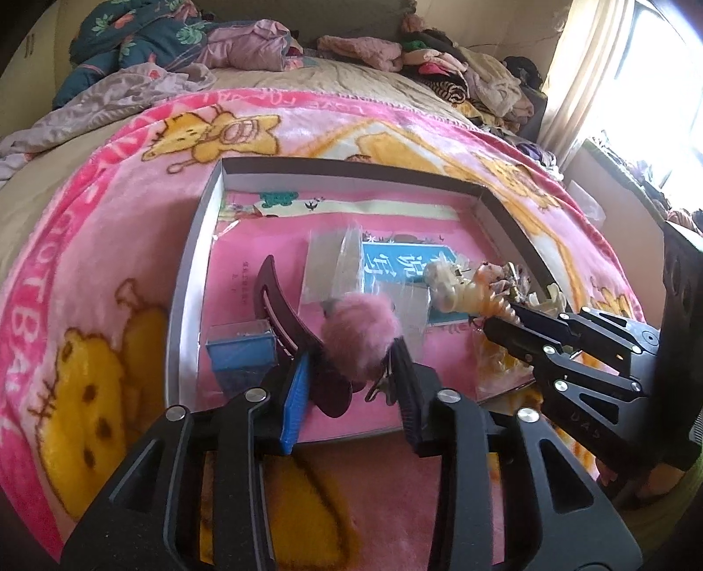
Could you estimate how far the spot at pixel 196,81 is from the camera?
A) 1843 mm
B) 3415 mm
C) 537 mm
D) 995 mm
C)
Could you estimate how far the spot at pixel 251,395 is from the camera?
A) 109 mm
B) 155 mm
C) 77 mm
C)
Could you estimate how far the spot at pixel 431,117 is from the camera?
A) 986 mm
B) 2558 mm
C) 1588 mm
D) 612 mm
D)
